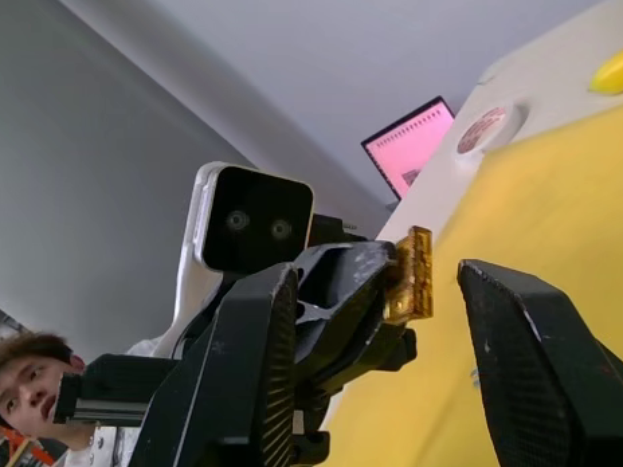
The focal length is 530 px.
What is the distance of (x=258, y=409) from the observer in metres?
0.061

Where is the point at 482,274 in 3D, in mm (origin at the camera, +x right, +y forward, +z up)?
(30, 91, -7)

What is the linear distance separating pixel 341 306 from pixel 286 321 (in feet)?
0.113

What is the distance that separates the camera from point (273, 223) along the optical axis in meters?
0.210

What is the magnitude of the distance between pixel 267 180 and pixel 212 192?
2.2 cm

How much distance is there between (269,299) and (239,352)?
11 mm

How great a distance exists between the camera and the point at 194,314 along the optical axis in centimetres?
19.6

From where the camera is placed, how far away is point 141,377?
148mm

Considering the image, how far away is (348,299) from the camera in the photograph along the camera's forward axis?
0.380 ft

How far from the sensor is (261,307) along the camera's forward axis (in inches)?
2.97

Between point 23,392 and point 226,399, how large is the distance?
1130mm

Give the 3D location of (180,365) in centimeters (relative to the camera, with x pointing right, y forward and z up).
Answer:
(-1.7, 7.0, -1.7)

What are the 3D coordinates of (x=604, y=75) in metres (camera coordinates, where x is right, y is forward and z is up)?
(0.284, 0.500, 0.153)

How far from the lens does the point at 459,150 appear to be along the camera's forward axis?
695 mm

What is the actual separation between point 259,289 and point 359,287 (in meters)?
0.037

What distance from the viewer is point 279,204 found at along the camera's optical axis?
0.693ft

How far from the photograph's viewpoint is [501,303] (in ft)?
0.264
